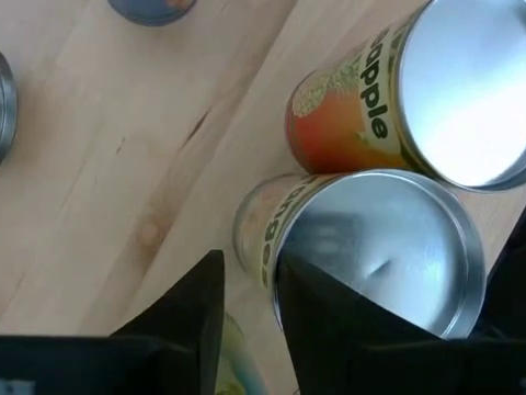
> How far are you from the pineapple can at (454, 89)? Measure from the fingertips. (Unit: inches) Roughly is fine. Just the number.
3
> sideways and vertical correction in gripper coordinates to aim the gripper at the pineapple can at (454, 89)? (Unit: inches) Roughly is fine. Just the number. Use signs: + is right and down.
3, -2
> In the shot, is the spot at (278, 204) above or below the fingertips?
Above
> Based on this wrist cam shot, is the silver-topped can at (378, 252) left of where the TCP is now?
Nope
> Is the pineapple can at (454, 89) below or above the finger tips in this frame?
Above
